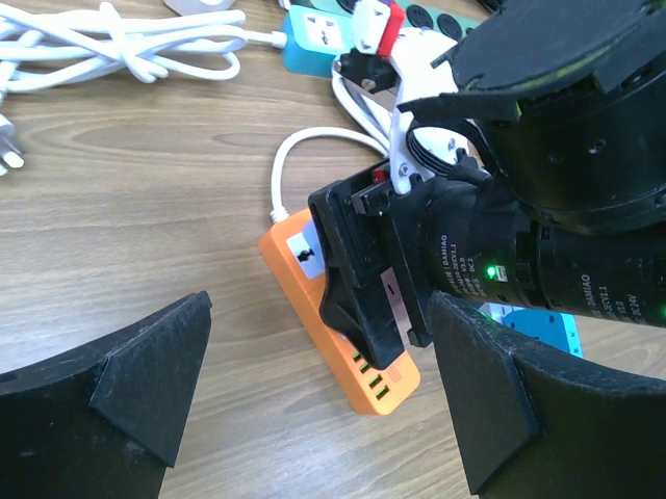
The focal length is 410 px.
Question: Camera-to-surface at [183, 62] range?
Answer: 33 cm

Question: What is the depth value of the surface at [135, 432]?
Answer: 9 cm

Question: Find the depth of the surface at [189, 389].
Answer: 13 cm

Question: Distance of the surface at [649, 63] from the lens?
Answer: 9 cm

